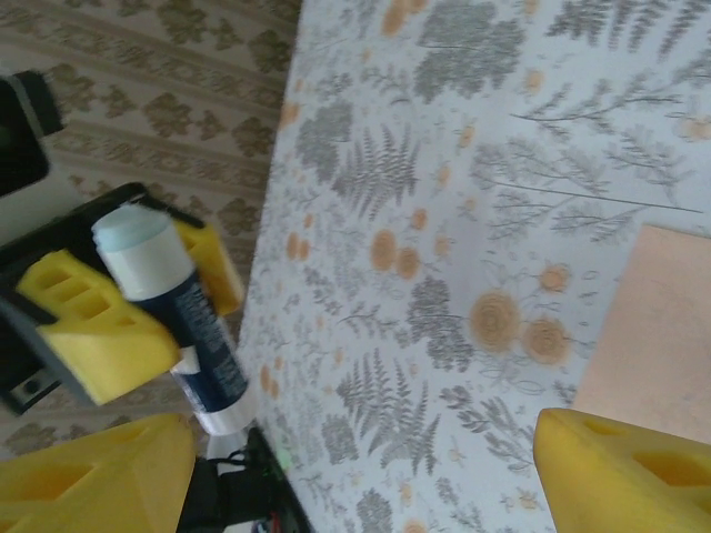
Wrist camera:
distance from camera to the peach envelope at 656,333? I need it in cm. About 21.0 cm.
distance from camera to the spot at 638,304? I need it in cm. About 21.9 cm.
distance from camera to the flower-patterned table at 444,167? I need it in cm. About 35.3 cm.
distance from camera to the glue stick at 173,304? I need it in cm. About 14.2 cm.
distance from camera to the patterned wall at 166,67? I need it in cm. About 65.4 cm.
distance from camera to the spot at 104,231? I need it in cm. About 13.2 cm.
